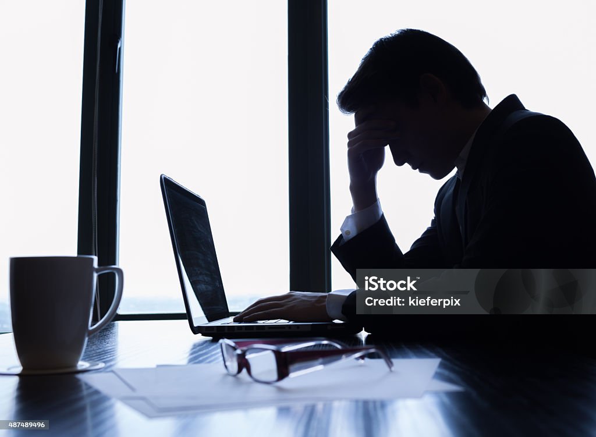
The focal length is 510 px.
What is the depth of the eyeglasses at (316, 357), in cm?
44.2
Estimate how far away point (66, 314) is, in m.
0.55
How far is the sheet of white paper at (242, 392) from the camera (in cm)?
40.9
